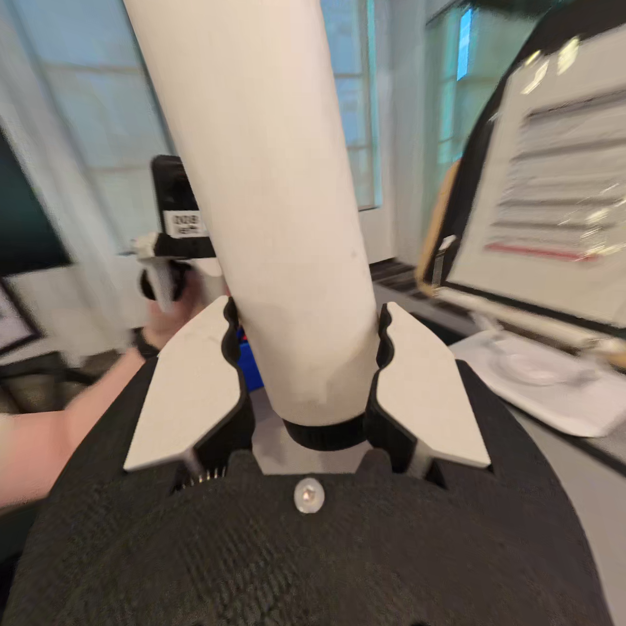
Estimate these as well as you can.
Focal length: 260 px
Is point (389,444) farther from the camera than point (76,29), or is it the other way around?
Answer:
point (76,29)
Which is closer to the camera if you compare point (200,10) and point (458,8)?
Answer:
point (200,10)
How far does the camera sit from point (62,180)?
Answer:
~209.8 cm
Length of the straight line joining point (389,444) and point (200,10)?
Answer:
~13.8 cm
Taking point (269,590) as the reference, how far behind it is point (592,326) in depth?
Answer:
~23.4 cm
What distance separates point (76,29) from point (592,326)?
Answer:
~335.1 cm
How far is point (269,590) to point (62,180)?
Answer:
~307.4 cm
